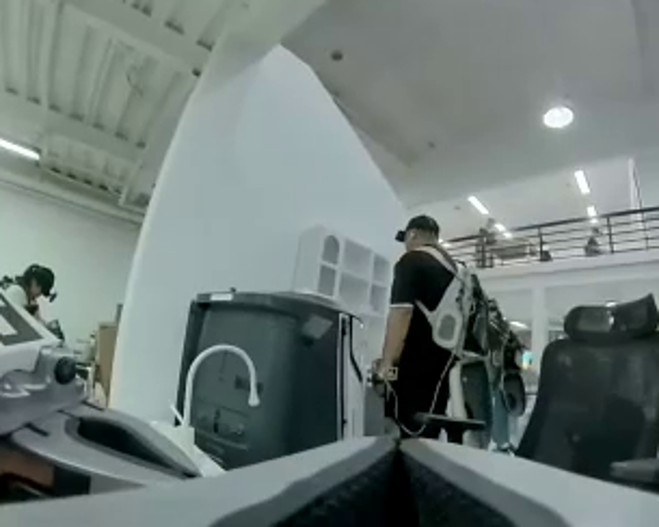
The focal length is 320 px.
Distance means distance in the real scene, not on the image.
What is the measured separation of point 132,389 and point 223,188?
0.957 meters

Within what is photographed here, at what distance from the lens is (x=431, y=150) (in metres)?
6.742

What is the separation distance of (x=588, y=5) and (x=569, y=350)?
4.648m

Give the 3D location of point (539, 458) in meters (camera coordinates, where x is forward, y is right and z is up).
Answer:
(0.832, 0.671, -0.653)

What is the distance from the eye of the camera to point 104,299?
13.272 ft

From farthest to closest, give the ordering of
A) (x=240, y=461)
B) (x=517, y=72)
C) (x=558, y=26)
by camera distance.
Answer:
1. (x=517, y=72)
2. (x=558, y=26)
3. (x=240, y=461)

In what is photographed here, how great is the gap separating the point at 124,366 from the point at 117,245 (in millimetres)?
3719

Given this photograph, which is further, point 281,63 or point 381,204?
point 381,204

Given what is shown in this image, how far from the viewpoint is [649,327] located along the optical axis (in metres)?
0.720

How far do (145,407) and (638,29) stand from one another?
614.4cm

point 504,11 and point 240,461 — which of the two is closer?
point 240,461

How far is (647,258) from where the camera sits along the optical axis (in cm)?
348.0

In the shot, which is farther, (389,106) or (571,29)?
(389,106)

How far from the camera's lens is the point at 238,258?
97.42 inches

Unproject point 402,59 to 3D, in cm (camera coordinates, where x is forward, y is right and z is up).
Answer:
(469.6, 107.0, 329.2)

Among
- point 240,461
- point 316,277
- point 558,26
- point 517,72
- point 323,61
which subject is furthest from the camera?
point 323,61

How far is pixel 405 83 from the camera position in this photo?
5156 mm

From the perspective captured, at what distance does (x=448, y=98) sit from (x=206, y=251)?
17.687 ft

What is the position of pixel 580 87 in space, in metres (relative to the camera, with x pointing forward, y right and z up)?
(3.910, 3.838, 2.902)

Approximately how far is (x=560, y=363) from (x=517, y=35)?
4.804 metres

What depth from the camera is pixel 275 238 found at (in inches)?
107.28

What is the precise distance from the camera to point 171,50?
1.803m

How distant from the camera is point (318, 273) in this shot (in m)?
2.778
